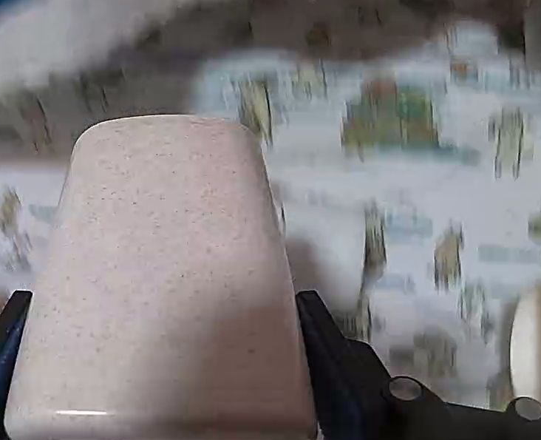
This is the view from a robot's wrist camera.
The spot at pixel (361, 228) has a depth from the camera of 11.0 inches.
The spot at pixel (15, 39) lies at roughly 8.7 inches from the camera.
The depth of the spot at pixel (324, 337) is 3.9 inches.
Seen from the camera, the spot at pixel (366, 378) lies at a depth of 3.4 inches.
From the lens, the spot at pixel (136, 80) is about 13.0 inches away.
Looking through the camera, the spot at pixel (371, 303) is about 12.7 inches away.
